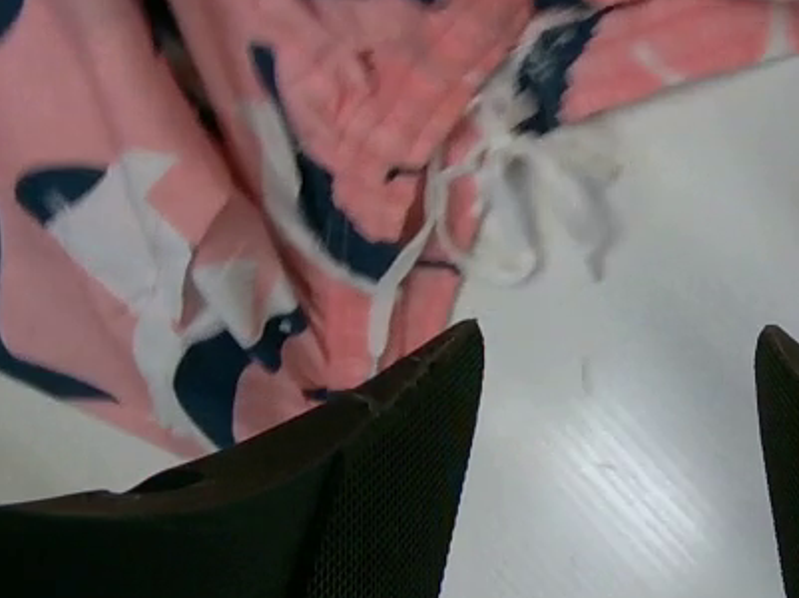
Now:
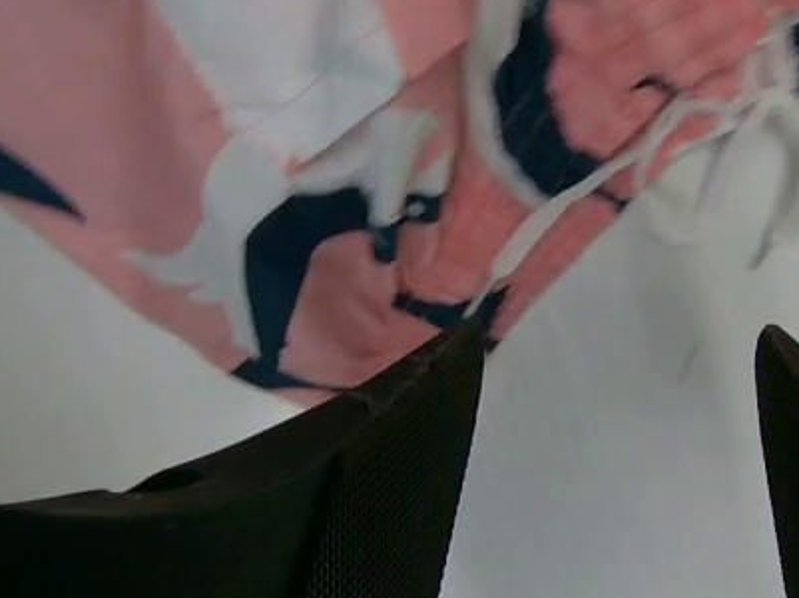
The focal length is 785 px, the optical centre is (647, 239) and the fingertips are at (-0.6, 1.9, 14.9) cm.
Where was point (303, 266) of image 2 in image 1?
[233, 390]
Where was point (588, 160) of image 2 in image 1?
[388, 245]
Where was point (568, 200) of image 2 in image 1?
[396, 280]
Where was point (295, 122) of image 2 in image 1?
[164, 296]
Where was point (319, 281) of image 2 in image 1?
[245, 397]
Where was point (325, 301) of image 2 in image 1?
[255, 410]
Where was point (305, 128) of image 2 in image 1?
[169, 298]
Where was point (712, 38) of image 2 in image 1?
[414, 123]
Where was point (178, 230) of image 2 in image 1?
[145, 392]
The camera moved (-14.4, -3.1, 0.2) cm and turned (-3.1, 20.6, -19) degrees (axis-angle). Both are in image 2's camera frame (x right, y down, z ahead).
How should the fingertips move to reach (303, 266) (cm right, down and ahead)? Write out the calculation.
Same point in image 1: (233, 390)
Lens distortion: small
With the camera's turn undone = (233, 390) rotated by (3.1, -20.6, 19) degrees = (-262, 143)
Parallax in x = -262 - 303 = -565 px
Pixels from centre = -262 - 647 = -909 px
Depth = (focal length * move right - pixels from centre * move ahead) / parallax = (785 * (-14.4) - (-909) * 0.2) / (-565) = (-11304 - (-181.8)) / (-565) = -11122.2 / (-565) = 19.7 cm
Right of the camera = (x - centre x) * depth / focal length = (303 - 647) * 19.7 / 785 = -8.6 cm
Down from the camera = (y - centre y) * depth / focal length = (266 - 239) * 19.7 / 785 = 0.7 cm
From the fingertips = (right, down, depth) - fingertips = (-8.6, 0.7, 19.7) - (-0.6, 1.9, 14.9) = (-8.0, -1.2, 4.8) cm
Between the fingers? no
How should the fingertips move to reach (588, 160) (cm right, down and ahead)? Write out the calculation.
Same point in image 1: (388, 245)
Lens distortion: small
With the camera's turn undone = (388, 245) rotated by (3.1, -20.6, 19) degrees = (43, 42)
Parallax in x = 43 - 588 = -545 px
Pixels from centre = 43 - 647 = -604 px
Depth = (focal length * move right - pixels from centre * move ahead) / parallax = (785 * (-14.4) - (-604) * 0.2) / (-545) = (-11304 - (-120.8)) / (-545) = -11183.2 / (-545) = 20.5 cm
Right of the camera = (x - centre x) * depth / focal length = (588 - 647) * 20.5 / 785 = -1.5 cm
Down from the camera = (y - centre y) * depth / focal length = (160 - 239) * 20.5 / 785 = -2.1 cm
From the fingertips = (right, down, depth) - fingertips = (-1.5, -2.1, 20.5) - (-0.6, 1.9, 14.9) = (-0.9, -4.0, 5.6) cm
Between the fingers? no
